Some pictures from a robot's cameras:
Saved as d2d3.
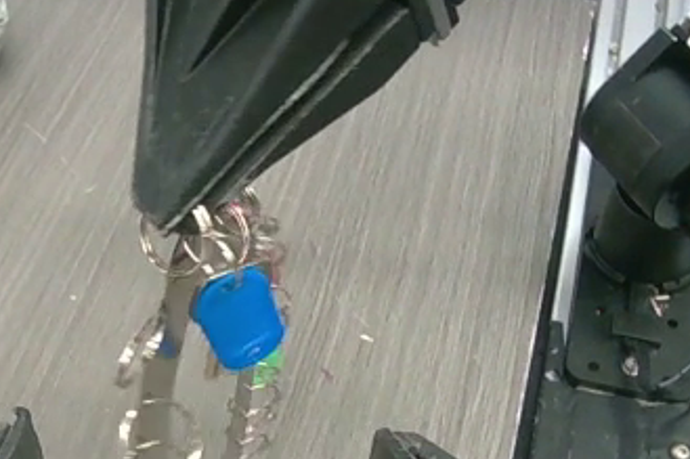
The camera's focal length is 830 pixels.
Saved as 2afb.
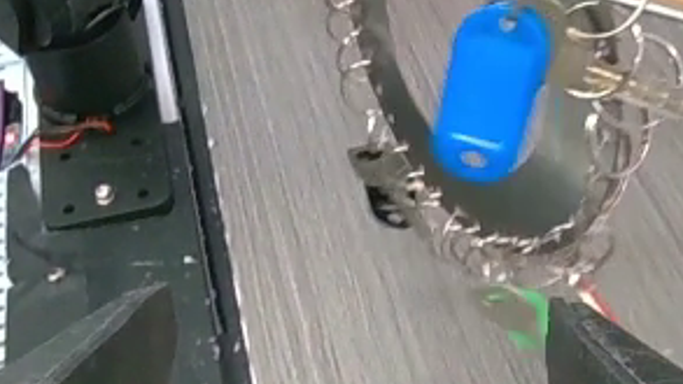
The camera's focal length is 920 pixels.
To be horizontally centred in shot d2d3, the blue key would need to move right.
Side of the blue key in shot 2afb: right.
